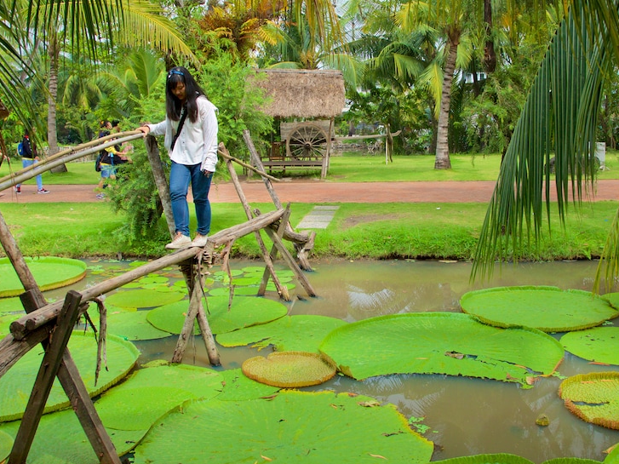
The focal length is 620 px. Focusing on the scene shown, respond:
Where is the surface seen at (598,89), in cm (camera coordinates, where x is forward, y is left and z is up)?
(271, -125, 61)

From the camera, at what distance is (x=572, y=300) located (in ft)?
16.9

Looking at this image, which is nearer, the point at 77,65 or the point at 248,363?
the point at 77,65

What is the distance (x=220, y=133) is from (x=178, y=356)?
366 cm

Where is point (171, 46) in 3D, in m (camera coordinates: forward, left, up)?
(10.24, 2.29, 3.08)

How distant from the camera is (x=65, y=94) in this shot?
26.5 metres

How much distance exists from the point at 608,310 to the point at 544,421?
1.97m

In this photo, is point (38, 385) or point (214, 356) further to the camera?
point (214, 356)

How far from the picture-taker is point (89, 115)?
2146 centimetres

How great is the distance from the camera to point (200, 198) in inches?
190

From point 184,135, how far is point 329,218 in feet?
12.8

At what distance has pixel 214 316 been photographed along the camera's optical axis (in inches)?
200

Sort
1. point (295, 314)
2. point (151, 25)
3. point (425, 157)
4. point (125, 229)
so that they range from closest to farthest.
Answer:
point (295, 314) < point (125, 229) < point (151, 25) < point (425, 157)

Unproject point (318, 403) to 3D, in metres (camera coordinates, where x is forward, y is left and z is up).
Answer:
(3.38, -0.05, -0.93)

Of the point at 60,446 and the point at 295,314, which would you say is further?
the point at 295,314

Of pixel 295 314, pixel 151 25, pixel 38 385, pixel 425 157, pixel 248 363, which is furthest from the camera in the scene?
pixel 425 157

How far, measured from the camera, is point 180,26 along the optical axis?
12.2 m

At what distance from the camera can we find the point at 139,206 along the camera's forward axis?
7.25m

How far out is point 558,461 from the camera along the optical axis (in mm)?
2485

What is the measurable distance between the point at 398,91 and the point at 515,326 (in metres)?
20.3

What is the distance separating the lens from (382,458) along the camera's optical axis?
2815 mm

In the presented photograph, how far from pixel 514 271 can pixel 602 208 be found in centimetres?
298

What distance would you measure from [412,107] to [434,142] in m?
1.71
